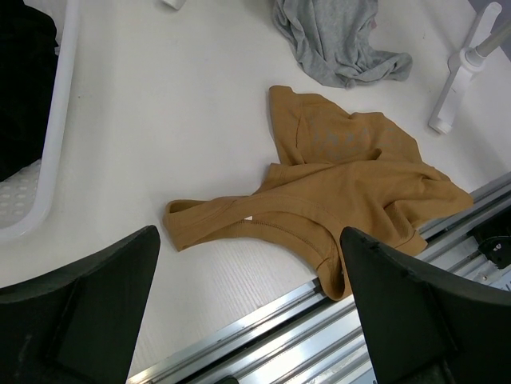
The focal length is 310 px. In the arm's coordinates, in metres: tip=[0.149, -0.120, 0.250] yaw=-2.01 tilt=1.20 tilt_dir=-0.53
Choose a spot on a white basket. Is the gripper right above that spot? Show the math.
White basket: at (27, 191)
Going straight down, the gripper lands at: (209, 273)
Error right in the image ≈ -0.213 m
Error up in the image ≈ 0.083 m
Image right, in the arm's axes = (cos(yaw), sin(yaw)) = (cos(-2.01), sin(-2.01)) = (-0.425, -0.905)
Image up, in the arm's axes = (-sin(yaw), cos(yaw)) = (0.905, -0.425)
Move = error right × image right + error up × image up = -0.213 × (-0.425, -0.905) + 0.083 × (0.905, -0.425) = (0.166, 0.157) m
New position = tip + move = (0.149, -0.120) + (0.166, 0.157) = (0.315, 0.037) m
Distance to move = √(0.166² + 0.157²) = 0.228 m
Lined up (within 0.02 m)? 0.228 ≥ 0.02, so no
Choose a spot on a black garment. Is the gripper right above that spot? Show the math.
Black garment: at (27, 30)
Going straight down, the gripper lands at: (209, 273)
Error right in the image ≈ -0.225 m
Error up in the image ≈ 0.256 m
Image right, in the arm's axes = (cos(yaw), sin(yaw)) = (cos(-2.01), sin(-2.01)) = (-0.425, -0.905)
Image up, in the arm's axes = (-sin(yaw), cos(yaw)) = (0.905, -0.425)
Move = error right × image right + error up × image up = -0.225 × (-0.425, -0.905) + 0.256 × (0.905, -0.425) = (0.327, 0.095) m
New position = tip + move = (0.149, -0.120) + (0.327, 0.095) = (0.476, -0.025) m
Distance to move = √(0.327² + 0.095²) = 0.341 m
Lined up (within 0.02 m)? 0.341 ≥ 0.02, so no
